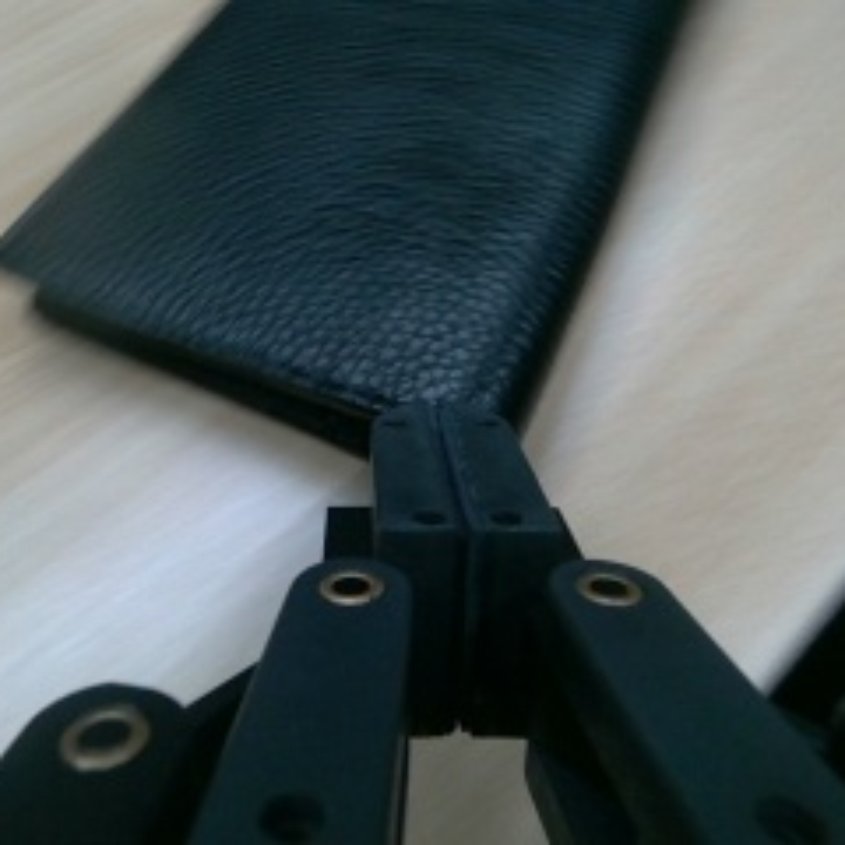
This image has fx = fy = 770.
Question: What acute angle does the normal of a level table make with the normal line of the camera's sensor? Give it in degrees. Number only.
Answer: 30

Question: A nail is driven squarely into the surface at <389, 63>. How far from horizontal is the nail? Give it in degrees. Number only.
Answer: 90

